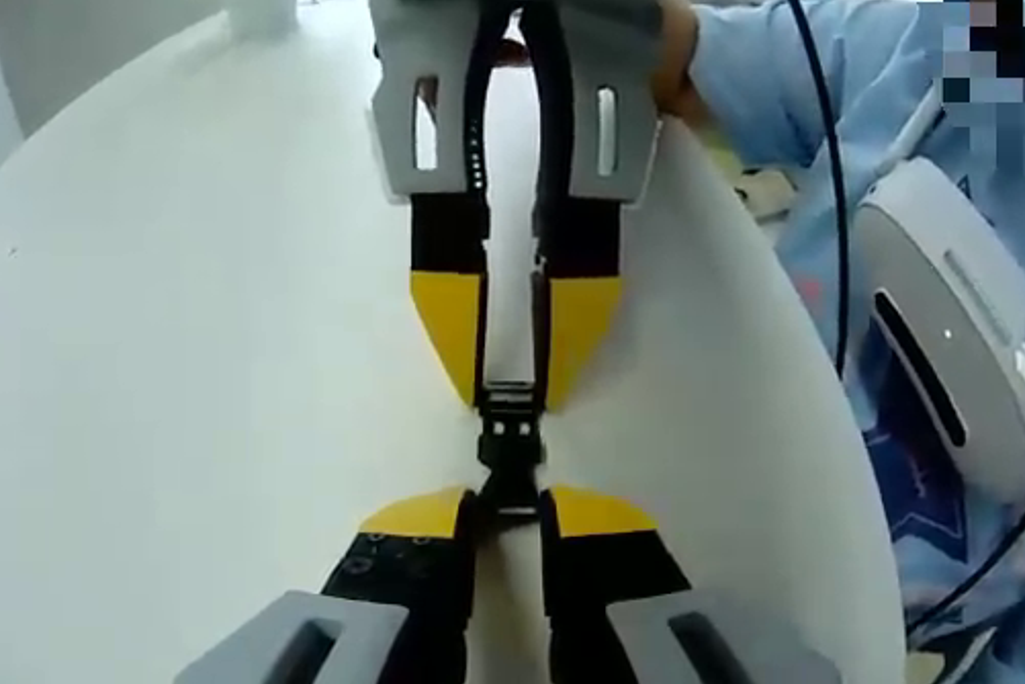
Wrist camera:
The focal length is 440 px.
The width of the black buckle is 2.3 centimeters.
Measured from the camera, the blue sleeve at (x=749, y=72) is 25.0 centimeters away.
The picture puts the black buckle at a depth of 13.8 centimeters.
